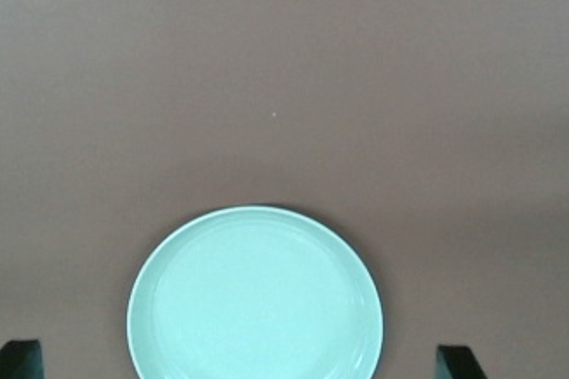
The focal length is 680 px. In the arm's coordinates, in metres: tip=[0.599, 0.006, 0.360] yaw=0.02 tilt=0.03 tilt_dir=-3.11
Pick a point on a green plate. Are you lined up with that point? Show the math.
Green plate: pixel (253, 326)
Going straight down, the gripper lands at: (283, 138)
Offset right in the picture ≈ -0.027 m
Offset up in the picture ≈ -0.152 m
Picture right, in the arm's axes = (cos(yaw), sin(yaw)) = (cos(0.02), sin(0.02)) = (1.000, 0.020)
Picture up, in the arm's axes = (-sin(yaw), cos(yaw)) = (-0.020, 1.000)
Move = offset right × picture right + offset up × picture up = -0.027 × (1.000, 0.020) + (-0.152) × (-0.020, 1.000) = (-0.024, -0.153) m
Goal = tip + move = (0.599, 0.006) + (-0.024, -0.153) = (0.575, -0.147) m
Distance to move = √((-0.024)² + (-0.153)²) = 0.155 m
Lined up (within 0.02 m)? 0.155 ≥ 0.02, so no
